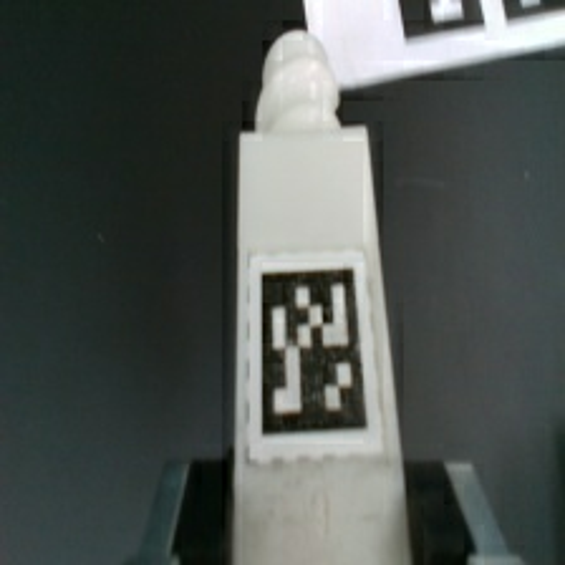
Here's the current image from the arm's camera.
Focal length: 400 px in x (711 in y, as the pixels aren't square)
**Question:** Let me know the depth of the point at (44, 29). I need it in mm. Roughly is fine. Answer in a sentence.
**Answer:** The photo places the point at (44, 29) at a depth of 196mm.

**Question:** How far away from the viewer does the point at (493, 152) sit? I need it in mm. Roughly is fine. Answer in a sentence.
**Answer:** Looking through the camera, the point at (493, 152) is about 211mm away.

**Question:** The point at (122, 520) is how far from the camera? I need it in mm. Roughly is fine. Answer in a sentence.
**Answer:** The photo places the point at (122, 520) at a depth of 168mm.

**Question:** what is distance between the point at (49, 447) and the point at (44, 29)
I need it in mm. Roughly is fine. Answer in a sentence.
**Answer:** The 3D distance between the point at (49, 447) and the point at (44, 29) comes to 114mm.

